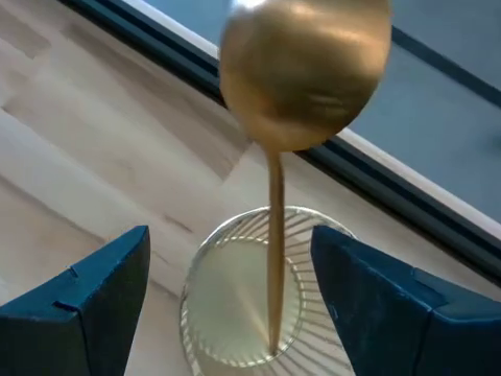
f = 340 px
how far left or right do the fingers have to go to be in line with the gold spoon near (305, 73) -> right by 1.6 cm
